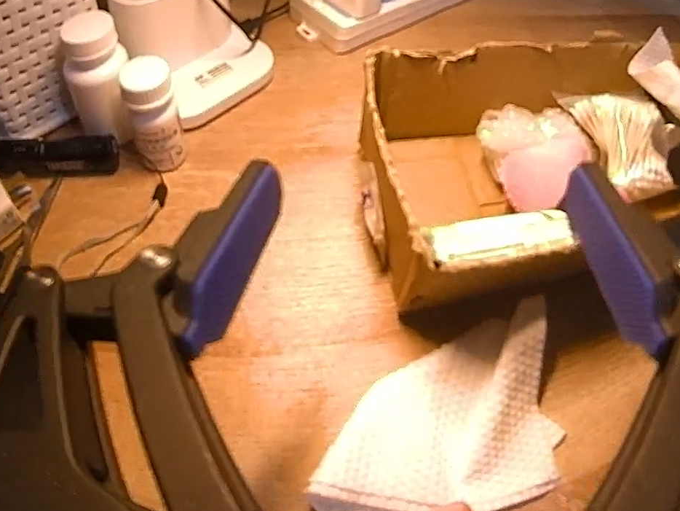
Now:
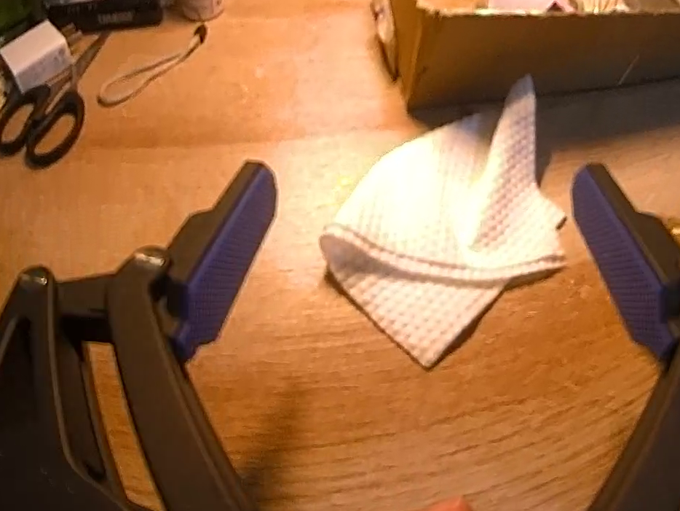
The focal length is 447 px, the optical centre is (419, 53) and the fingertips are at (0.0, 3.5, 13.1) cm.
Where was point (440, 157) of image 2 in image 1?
[434, 390]
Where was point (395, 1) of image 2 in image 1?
[385, 200]
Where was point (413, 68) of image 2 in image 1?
[406, 292]
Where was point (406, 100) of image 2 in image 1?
[398, 306]
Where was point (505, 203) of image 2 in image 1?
[502, 436]
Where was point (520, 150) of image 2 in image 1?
[524, 379]
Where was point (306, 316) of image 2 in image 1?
out of view
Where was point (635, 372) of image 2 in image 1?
out of view
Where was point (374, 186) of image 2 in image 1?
[361, 427]
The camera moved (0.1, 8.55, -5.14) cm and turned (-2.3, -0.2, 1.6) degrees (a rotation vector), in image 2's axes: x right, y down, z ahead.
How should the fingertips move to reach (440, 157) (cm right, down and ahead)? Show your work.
Match in image 1: (434, 390)
Lens distortion: too large to triangulate
Estimated depth ≈ 20.3 cm
Right of the camera = (x - centre x) · depth / focal length = (440 - 419) · 20.3 / 447 = 1.0 cm
Down from the camera = (y - centre y) · depth / focal length = (157 - 53) · 20.3 / 447 = 4.7 cm
From the fingertips = (right, down, depth) - fingertips = (1.0, 4.7, 20.3) - (0.0, 3.5, 13.1) = (1.0, 1.2, 7.2) cm
If I closed now, would that point be between the fingertips? no
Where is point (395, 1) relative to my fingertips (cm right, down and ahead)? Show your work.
Match in image 1: (385, 200)
Lens distortion: small
With the camera's turn undone = (385, 200) rotated by (2.3, 0.2, -1.6) degrees = (391, 181)
Disparity in y = 181 - 1 = 180 px
Pixels from centre = 181 - 53 = 128 px
Depth = (focal length · move down - pixels from centre · move ahead) / disparity = (447 · 8.55 - 128 · (-5.14)) / 180 = (3821.85 - (-657.92)) / 180 = 4479.77 / 180 = 24.9 cm
Right of the camera = (x - centre x) · depth / focal length = (395 - 419) · 24.9 / 447 = -1.3 cm
Down from the camera = (y - centre y) · depth / focal length = (1 - 53) · 24.9 / 447 = -2.9 cm
From the fingertips = (right, down, depth) - fingertips = (-1.3, -2.9, 24.9) - (0.0, 3.5, 13.1) = (-1.3, -6.4, 11.8) cm
If I closed now, would that point be between the fingertips? no
